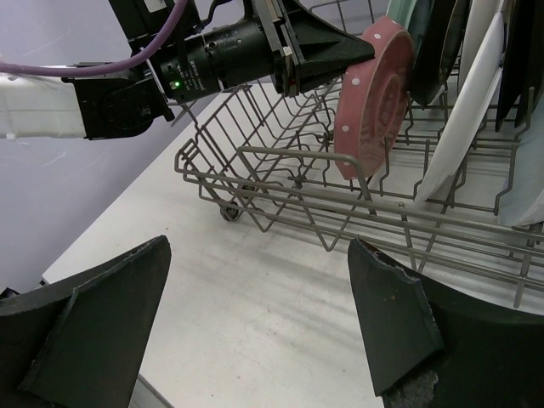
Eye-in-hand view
Operator: How far is the spot at pixel <315, 73> from where the picture was taken?
Robot: ~32.3 cm
Operator: How far is the spot at pixel <412, 283> from where the picture was taken?
Robot: ~9.1 cm
Operator: How far is the spot at pixel <516, 178> from where the picture was taken?
Robot: ~33.9 cm
Operator: How far is the spot at pixel <499, 123> from where the picture was taken?
Robot: ~41.7 cm
